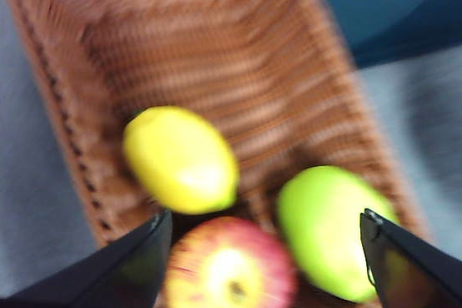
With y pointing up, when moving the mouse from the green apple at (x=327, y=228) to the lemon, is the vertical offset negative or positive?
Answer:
positive
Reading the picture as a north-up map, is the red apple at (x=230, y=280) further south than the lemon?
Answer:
yes
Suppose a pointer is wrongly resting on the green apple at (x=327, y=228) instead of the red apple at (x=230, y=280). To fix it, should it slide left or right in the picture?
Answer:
left
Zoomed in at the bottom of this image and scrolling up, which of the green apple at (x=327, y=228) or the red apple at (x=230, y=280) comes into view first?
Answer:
the red apple
